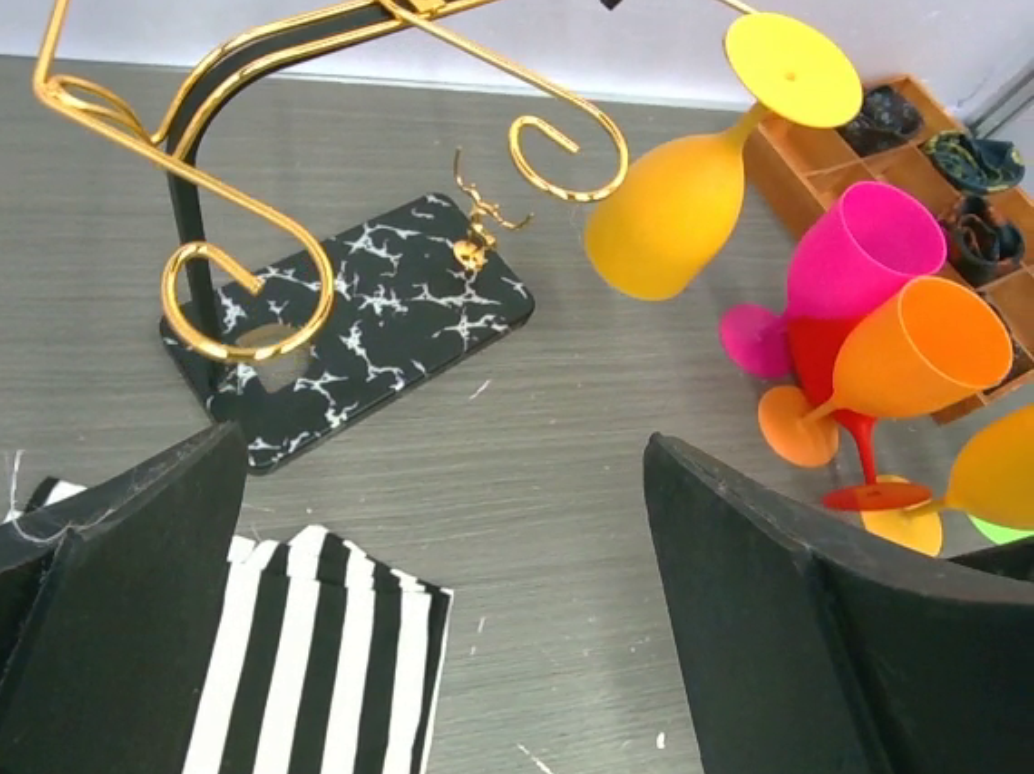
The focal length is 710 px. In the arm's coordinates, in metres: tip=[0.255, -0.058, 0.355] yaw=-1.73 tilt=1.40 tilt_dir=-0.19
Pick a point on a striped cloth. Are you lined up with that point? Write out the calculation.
Striped cloth: pixel (318, 698)
Going straight down, the gripper lands at: (344, 652)
Gap right in the picture ≈ -0.013 m
Gap up in the picture ≈ -0.025 m
Picture right, in the arm's axes = (cos(yaw), sin(yaw)) = (cos(-1.73), sin(-1.73)) = (-0.159, -0.987)
Picture up, in the arm's axes = (-sin(yaw), cos(yaw)) = (0.987, -0.159)
Move = gap right × picture right + gap up × picture up = -0.013 × (-0.159, -0.987) + (-0.025) × (0.987, -0.159) = (-0.023, 0.017) m
New position = tip + move = (0.255, -0.058) + (-0.023, 0.017) = (0.232, -0.041) m
Distance to move = √((-0.023)² + 0.017²) = 0.029 m
Lined up (within 0.02 m)? 0.029 ≥ 0.02, so no
